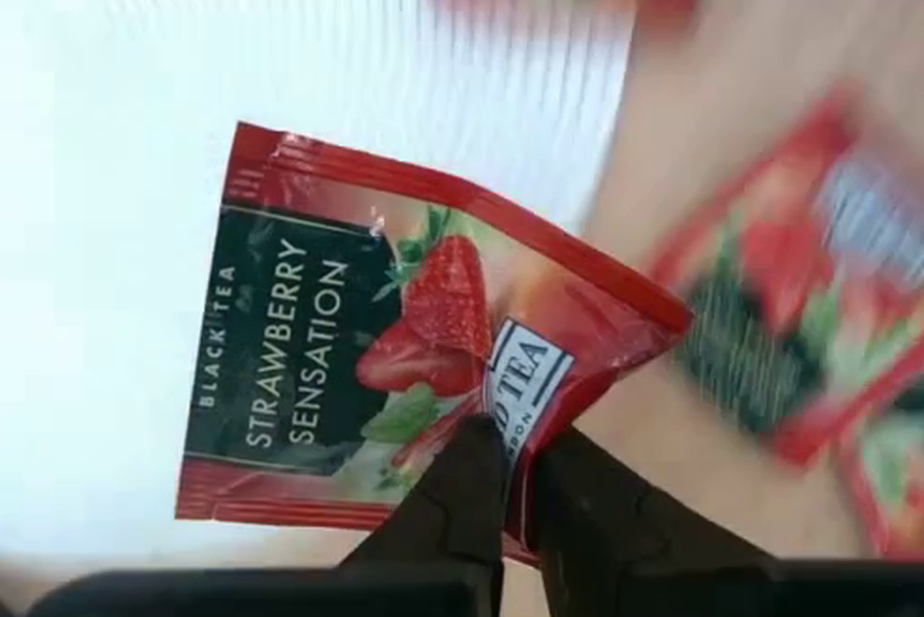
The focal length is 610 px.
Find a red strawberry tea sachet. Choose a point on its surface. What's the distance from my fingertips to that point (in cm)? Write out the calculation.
Where the fingertips would meet: at (505, 431), depth ≈ 11.0 cm
Red strawberry tea sachet: at (829, 265), depth ≈ 14.3 cm
Forward = object depth − fingertip depth = 14.3 − 11.0 = 3.3 cm
Right of the fingertips ≈ 8.0 cm
Down from the fingertips ≈ -3.3 cm
Total distance = √(forward² + right² + down²) = √(3.3² + 8.0² + (-3.3)²) = 9.3 cm
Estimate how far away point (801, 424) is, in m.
0.15
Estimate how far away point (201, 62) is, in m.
0.17
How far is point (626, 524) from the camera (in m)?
0.07
